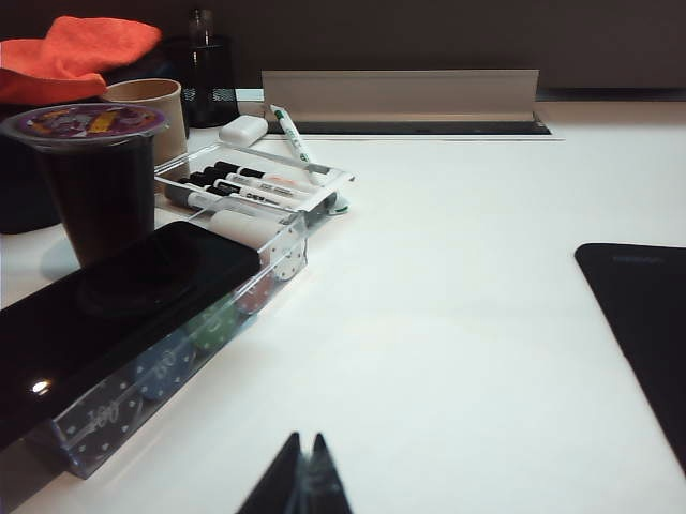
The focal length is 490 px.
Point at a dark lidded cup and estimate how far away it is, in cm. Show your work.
Pixel: (98, 182)
Opposite edges: (52, 192), (166, 123)
Size in the image = sqrt((166 - 52)^2 + (192 - 123)^2) = 133 px
Physical size ≈ 8.0 cm
Depth = focal length * physical size / size in the image = 490 * 8.0 / 133 = 29.5 cm
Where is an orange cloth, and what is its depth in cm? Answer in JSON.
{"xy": [87, 48], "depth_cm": 51.9}
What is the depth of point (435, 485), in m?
0.224
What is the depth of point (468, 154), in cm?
54.2
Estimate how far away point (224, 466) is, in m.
0.233
